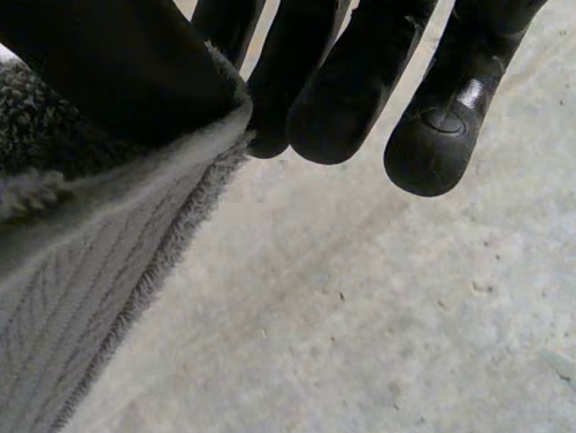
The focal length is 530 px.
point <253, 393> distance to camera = 68.3cm
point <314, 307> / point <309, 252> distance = 7.6cm
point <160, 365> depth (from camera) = 71.4cm
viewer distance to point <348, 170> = 76.7cm
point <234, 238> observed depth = 76.0cm
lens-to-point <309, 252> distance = 73.4cm
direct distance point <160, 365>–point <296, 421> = 19.7cm
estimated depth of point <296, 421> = 66.3cm
